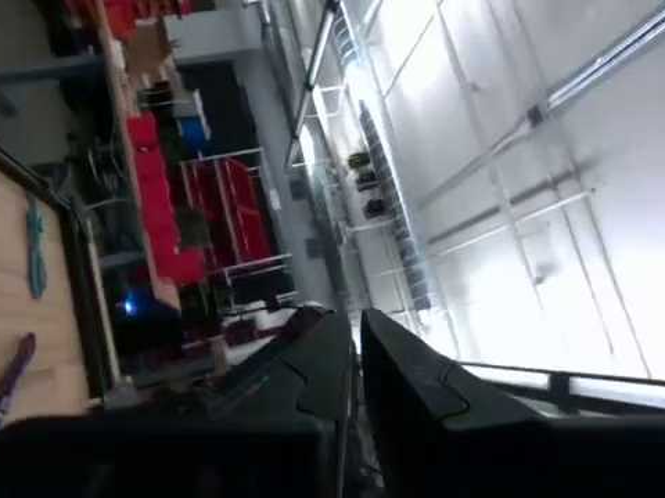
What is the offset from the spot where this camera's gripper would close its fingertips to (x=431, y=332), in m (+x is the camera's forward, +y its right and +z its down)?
(3.861, 0.862, 0.718)

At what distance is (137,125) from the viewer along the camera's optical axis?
2.241 metres

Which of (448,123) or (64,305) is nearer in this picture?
(64,305)

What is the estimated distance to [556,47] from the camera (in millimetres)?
2410

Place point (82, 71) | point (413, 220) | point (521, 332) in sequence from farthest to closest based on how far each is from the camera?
point (413, 220) → point (521, 332) → point (82, 71)

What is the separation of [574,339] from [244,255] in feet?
9.597

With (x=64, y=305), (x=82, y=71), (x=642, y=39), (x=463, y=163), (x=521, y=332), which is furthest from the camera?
(x=463, y=163)

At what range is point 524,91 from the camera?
104.67 inches

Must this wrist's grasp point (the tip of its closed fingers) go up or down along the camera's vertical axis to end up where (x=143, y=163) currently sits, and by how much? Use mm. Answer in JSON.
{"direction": "up", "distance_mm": 441}

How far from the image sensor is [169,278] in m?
2.163

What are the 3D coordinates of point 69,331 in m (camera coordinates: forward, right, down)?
(0.656, -0.395, 0.124)

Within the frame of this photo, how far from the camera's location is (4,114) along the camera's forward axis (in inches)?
105.98

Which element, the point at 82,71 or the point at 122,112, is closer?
the point at 122,112

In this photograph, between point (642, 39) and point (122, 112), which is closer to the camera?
point (642, 39)

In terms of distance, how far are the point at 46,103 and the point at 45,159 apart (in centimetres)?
63.2

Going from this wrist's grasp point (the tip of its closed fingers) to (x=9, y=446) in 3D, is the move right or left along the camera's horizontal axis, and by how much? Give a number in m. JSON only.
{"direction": "left", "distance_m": 0.031}

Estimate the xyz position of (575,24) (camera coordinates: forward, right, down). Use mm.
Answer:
(2274, 1215, -1126)

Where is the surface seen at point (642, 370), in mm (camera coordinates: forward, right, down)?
(2201, 1501, 589)

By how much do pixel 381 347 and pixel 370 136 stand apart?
14.622ft

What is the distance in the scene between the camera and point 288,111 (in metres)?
5.157

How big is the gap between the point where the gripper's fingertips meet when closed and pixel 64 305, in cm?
68.3

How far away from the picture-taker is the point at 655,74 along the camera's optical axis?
1961mm

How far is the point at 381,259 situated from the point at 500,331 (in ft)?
5.411

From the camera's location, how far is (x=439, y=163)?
3.703 metres

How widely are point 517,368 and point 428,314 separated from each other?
1.735 metres

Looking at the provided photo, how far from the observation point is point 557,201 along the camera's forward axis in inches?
101.01

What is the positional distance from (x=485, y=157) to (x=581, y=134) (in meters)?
0.721
